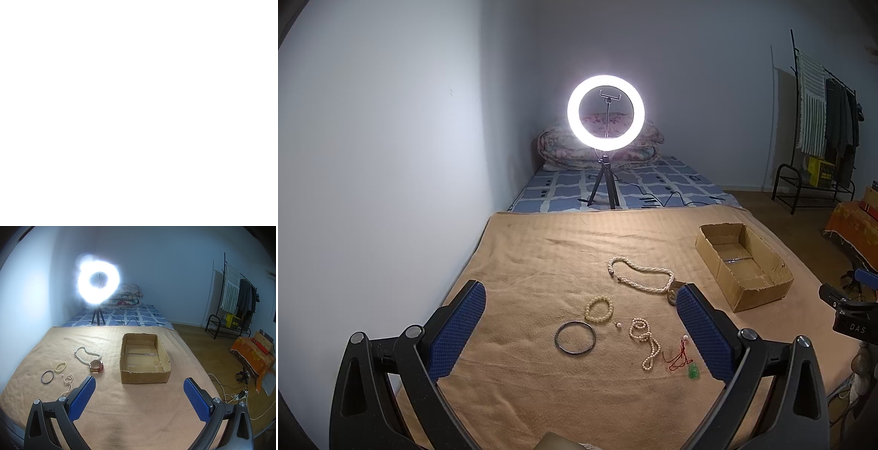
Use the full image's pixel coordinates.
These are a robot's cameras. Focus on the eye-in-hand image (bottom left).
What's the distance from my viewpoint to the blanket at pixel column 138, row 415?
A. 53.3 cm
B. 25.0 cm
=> B. 25.0 cm
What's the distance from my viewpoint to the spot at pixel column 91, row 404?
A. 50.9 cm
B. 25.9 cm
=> B. 25.9 cm
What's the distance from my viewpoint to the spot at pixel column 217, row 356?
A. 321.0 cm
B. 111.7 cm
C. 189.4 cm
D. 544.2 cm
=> B. 111.7 cm
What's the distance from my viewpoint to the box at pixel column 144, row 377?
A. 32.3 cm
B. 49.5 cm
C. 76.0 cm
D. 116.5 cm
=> A. 32.3 cm
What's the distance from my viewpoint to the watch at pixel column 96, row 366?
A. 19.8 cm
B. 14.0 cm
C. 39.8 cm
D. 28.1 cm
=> C. 39.8 cm
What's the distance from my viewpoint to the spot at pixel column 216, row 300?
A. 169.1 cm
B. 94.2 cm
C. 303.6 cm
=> A. 169.1 cm
